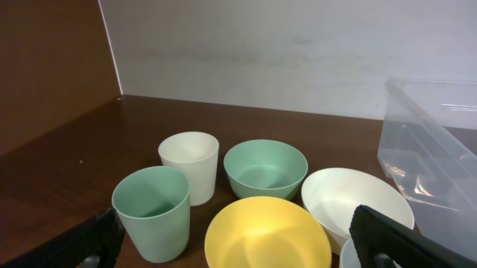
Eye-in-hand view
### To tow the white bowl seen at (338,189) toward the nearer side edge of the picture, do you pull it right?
yes

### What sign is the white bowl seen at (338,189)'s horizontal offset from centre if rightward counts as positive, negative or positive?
positive

